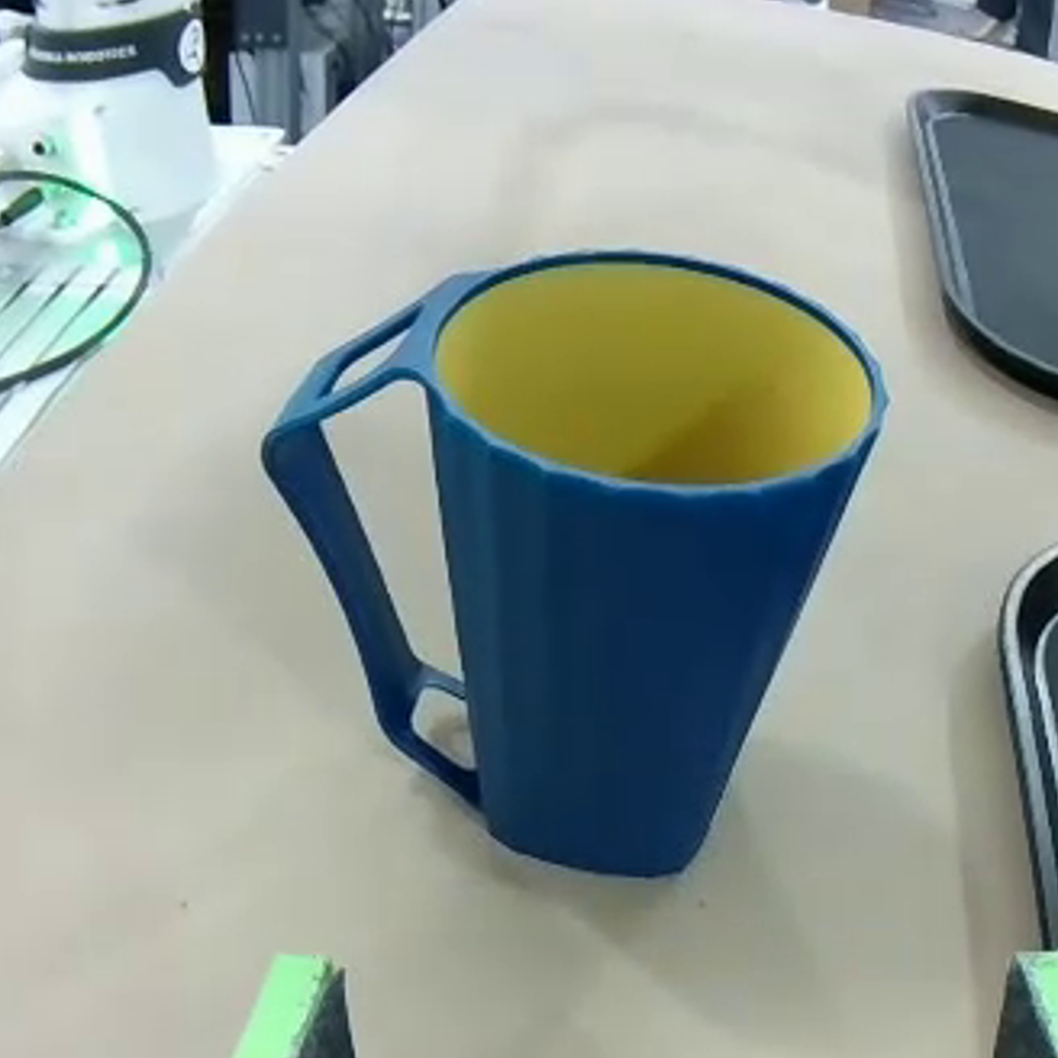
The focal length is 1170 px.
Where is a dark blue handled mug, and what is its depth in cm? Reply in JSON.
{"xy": [656, 424], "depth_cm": 24.1}
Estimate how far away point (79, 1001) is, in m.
0.211
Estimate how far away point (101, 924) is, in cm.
22.5
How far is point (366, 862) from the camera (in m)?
0.248
